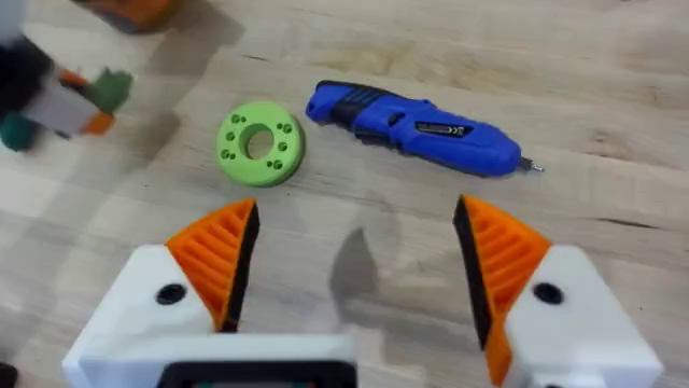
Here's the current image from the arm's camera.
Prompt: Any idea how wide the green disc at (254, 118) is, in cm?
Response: The green disc at (254, 118) has a width of 9.0 centimeters.

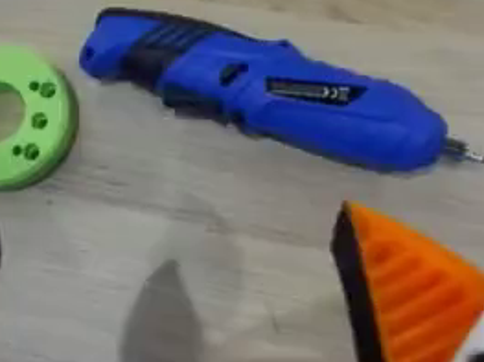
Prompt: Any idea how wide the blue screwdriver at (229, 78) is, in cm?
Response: The blue screwdriver at (229, 78) has a width of 4.8 centimeters.

